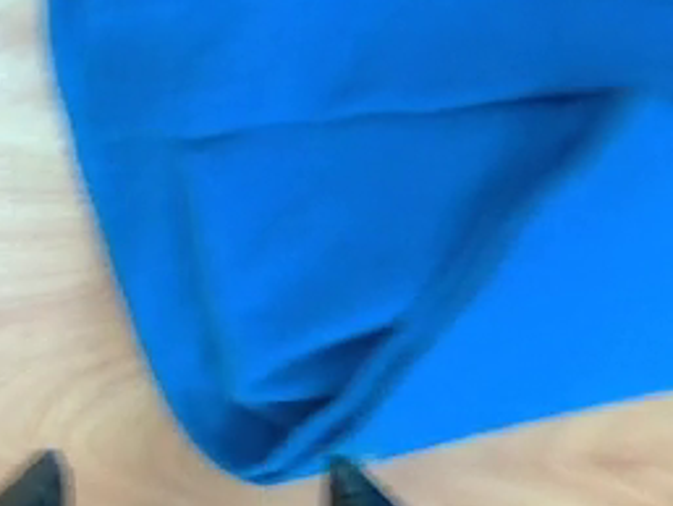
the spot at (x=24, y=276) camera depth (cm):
22.5
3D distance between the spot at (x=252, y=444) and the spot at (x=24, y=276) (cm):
6.4
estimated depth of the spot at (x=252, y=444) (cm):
22.7
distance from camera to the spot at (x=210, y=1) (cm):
20.9
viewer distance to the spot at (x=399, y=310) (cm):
21.4
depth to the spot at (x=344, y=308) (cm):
21.3
